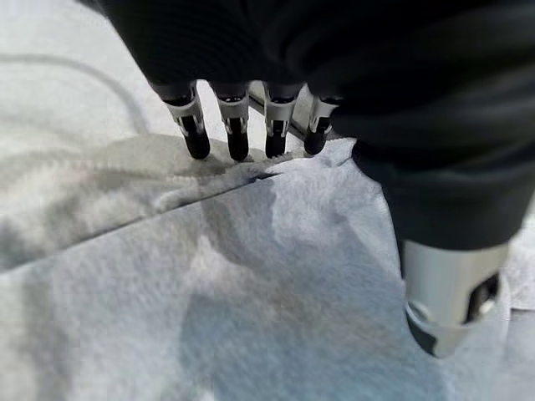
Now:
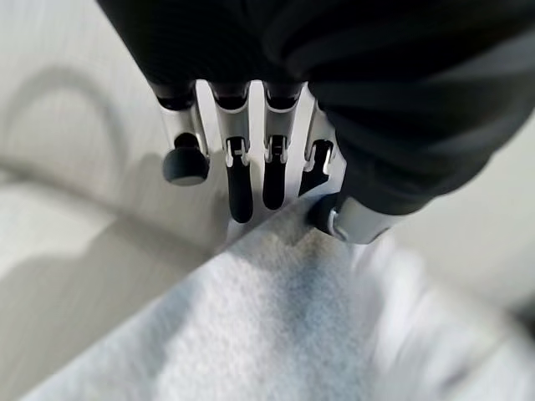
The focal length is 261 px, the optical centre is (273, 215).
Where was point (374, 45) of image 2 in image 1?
on the gripper
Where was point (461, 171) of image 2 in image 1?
on the gripper
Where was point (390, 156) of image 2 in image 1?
on the gripper
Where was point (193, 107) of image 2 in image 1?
on the gripper
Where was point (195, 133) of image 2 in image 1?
on the gripper
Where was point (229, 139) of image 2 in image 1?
on the gripper
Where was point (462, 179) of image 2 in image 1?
on the gripper
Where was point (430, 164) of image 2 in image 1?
on the gripper
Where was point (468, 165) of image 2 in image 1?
on the gripper
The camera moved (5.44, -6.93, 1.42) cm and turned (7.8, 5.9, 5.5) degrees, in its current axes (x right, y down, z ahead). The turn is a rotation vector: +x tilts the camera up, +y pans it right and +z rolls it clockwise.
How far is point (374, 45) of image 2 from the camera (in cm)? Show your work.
In image 1: it moves with the camera, so can't triangulate
Depth: about 4.5 cm
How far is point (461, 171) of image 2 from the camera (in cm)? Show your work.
In image 1: it moves with the camera, so can't triangulate
Depth: about 6.0 cm
